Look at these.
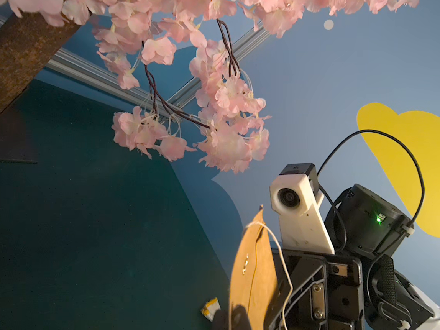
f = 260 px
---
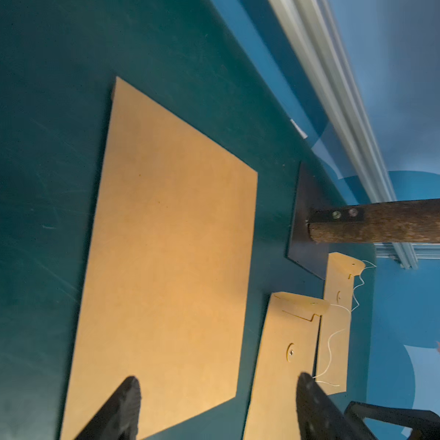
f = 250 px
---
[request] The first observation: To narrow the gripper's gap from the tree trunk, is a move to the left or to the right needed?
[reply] Left.
